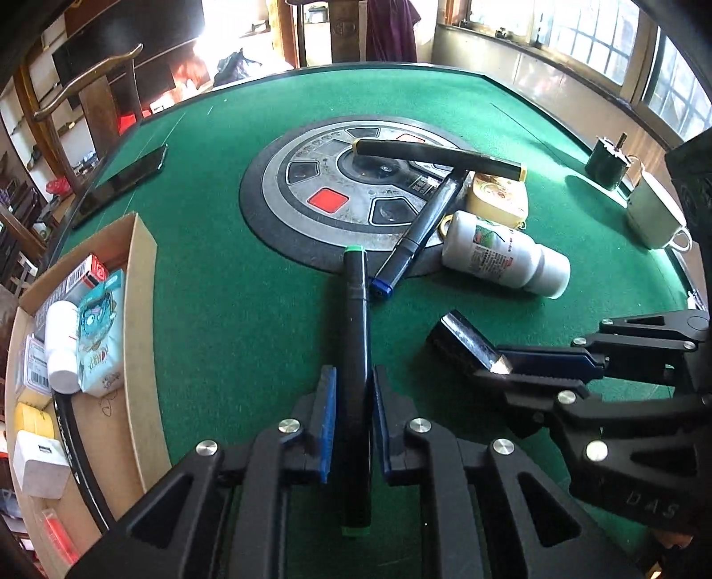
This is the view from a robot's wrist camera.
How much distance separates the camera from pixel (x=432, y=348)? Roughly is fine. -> Approximately 13 centimeters.
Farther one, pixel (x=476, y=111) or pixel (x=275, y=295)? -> Pixel (x=476, y=111).
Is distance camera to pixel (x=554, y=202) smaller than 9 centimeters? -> No.
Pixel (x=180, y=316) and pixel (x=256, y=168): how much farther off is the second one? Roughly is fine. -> Approximately 7 centimeters.
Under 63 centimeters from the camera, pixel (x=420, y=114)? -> Yes.
